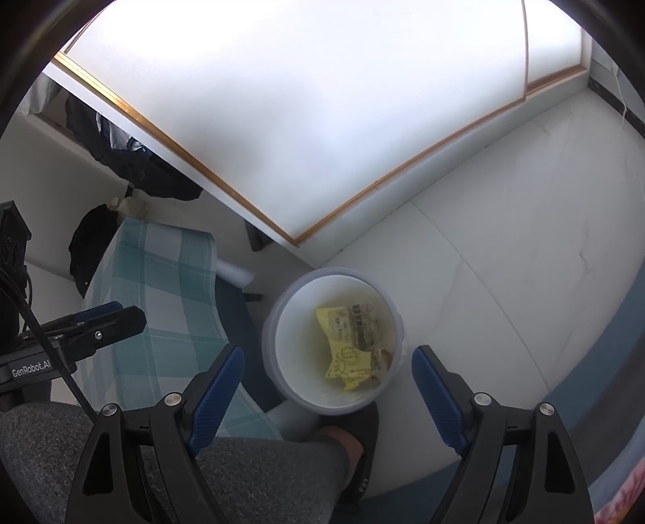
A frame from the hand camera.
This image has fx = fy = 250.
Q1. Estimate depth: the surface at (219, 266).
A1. 18.8 inches or so.

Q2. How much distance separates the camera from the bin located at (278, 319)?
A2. It's 14.8 inches away.

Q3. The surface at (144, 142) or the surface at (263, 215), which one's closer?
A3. The closer one is the surface at (144, 142).

